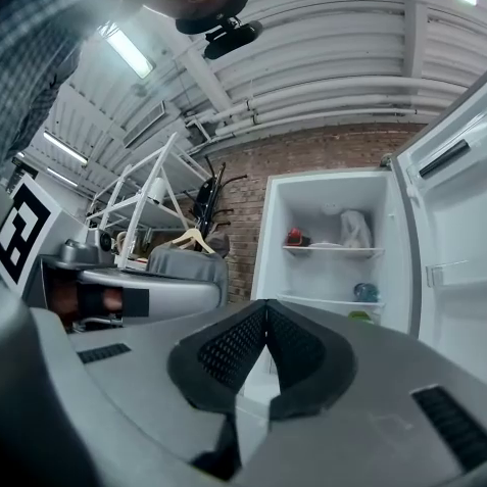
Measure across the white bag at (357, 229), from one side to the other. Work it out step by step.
True span: about 12.6 cm
Edge pixels: (341, 229), (369, 229)
Apparent span = 369 - 341 = 28 px
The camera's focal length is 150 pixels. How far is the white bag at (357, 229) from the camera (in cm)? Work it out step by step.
Distance from the camera = focal length * true span / apparent span = 150 * 12.6 / 28 = 67.5 cm
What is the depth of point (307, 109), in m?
1.150
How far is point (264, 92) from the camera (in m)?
1.337
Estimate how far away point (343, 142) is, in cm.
117.5
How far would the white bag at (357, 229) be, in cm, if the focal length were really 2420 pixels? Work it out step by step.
Distance from the camera = focal length * true span / apparent span = 2420 * 12.6 / 28 = 1089.0 cm
